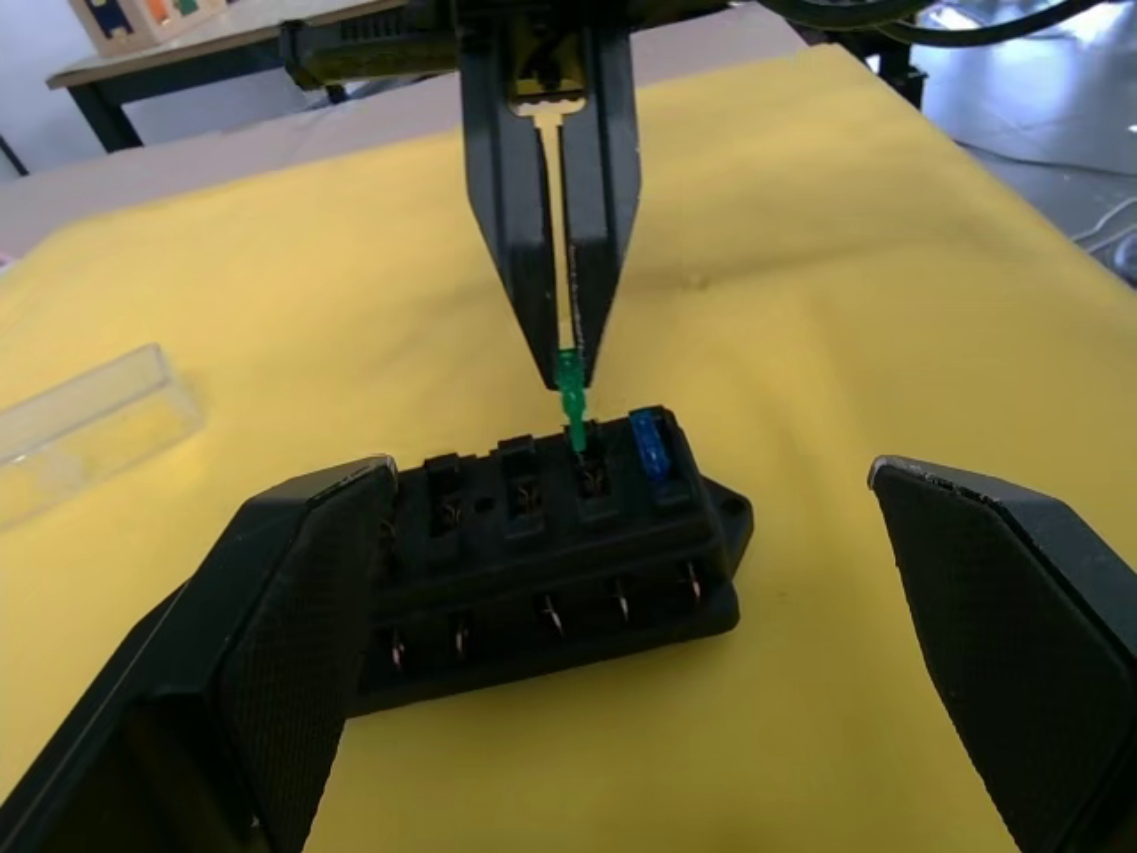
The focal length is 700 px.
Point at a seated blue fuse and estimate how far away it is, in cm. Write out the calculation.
Location: (649, 443)
Edge pixels: (642, 411), (661, 482)
Apparent size = sqrt((661 - 642)^2 + (482 - 411)^2) = 73 px
True size: about 1.6 cm
Distance from the camera = focal length * true size / apparent size = 700 * 1.6 / 73 = 15.3 cm
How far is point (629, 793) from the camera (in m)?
0.125
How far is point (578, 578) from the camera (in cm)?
13.7
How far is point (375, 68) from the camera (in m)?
0.156
